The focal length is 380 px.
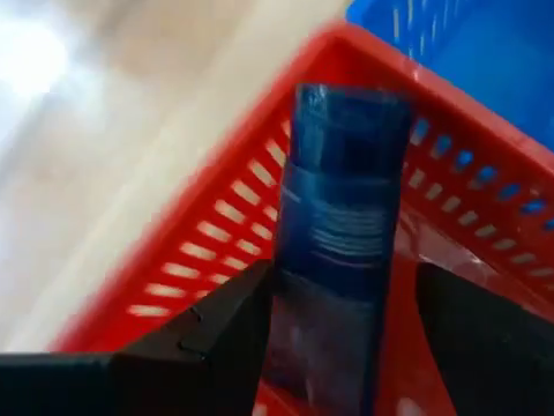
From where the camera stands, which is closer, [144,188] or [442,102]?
[442,102]

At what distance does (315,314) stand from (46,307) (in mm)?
119

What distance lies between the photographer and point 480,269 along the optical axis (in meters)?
0.131

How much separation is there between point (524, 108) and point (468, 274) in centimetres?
7.5

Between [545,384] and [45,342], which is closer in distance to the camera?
[545,384]

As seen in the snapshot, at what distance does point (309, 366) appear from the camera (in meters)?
0.104

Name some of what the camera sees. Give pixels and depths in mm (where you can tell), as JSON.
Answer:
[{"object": "dark blue tube", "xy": [336, 231], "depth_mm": 90}, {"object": "red tray", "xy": [188, 261]}]

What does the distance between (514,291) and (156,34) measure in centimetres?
19.2

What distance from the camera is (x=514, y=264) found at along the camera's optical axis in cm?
12.0

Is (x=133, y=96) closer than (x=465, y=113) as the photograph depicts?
No

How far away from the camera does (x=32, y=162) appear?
0.177 m

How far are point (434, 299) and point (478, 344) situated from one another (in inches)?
0.75

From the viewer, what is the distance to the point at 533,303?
124mm

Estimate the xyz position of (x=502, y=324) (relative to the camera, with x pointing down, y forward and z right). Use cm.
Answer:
(2.1, 6.5, 4.2)

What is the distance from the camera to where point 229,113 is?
169mm

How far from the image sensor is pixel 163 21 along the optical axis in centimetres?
18.7

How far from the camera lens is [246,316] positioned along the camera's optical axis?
0.078 meters

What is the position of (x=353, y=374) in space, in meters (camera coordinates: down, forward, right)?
(0.046, 0.100, 0.021)
